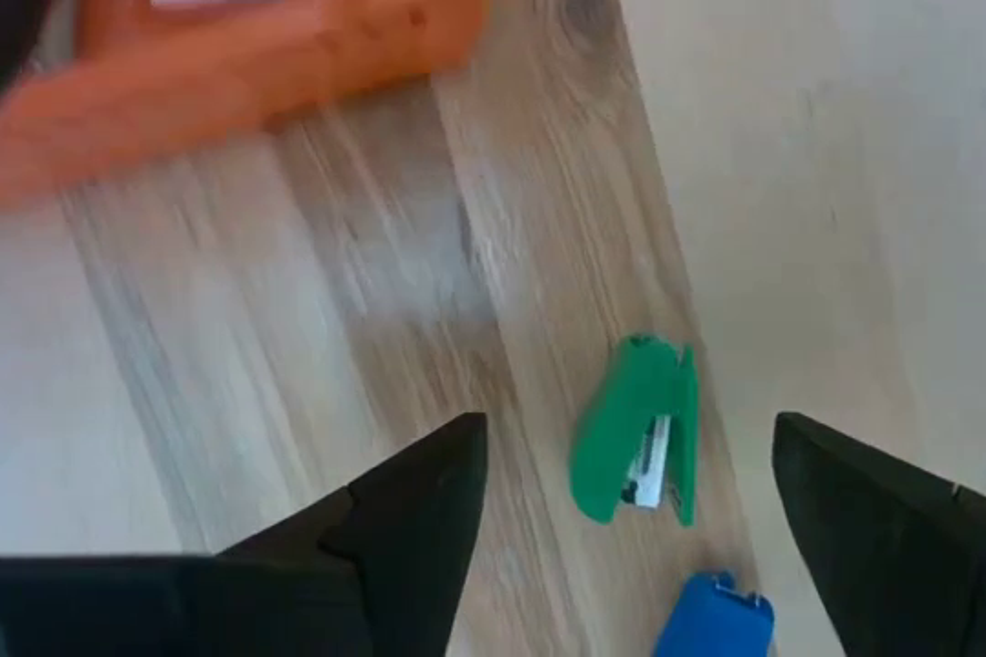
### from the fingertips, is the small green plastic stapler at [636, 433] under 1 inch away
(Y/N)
Y

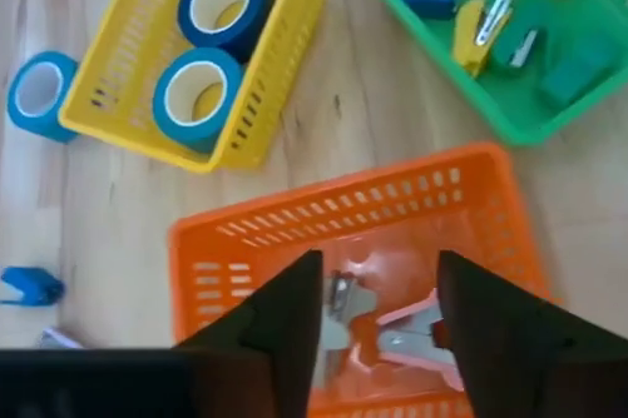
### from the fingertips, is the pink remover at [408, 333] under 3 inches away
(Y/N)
N

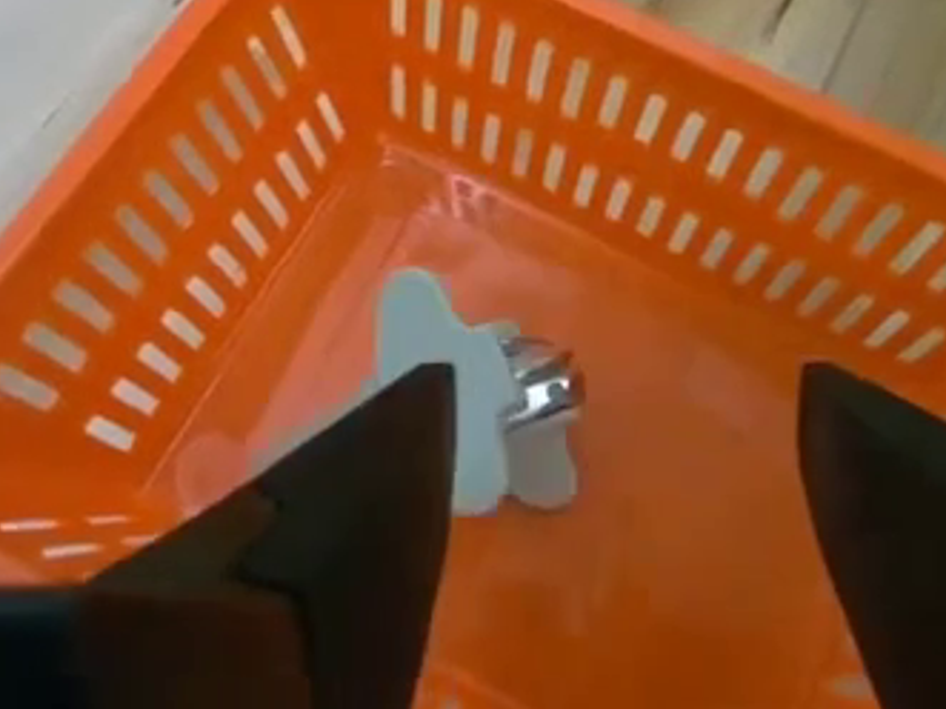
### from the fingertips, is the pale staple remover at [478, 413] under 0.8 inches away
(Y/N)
N

